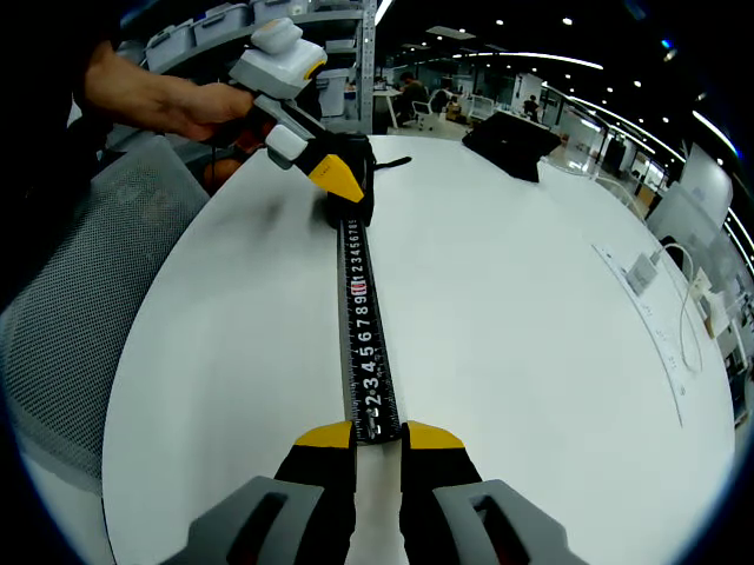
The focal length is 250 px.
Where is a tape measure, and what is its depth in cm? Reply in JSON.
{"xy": [372, 414], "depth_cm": 11.4}
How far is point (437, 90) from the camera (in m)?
3.586
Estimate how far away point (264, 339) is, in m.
0.162
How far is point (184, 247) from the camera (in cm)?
22.9
